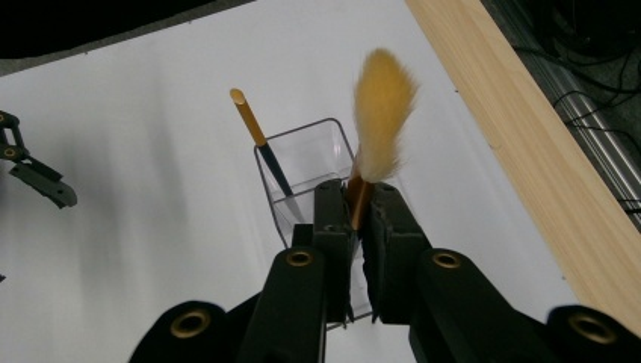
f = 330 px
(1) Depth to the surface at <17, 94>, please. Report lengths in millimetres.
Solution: 366
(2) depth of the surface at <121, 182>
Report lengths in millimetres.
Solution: 327
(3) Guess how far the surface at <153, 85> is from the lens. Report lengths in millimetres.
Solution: 362
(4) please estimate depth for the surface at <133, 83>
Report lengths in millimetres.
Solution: 364
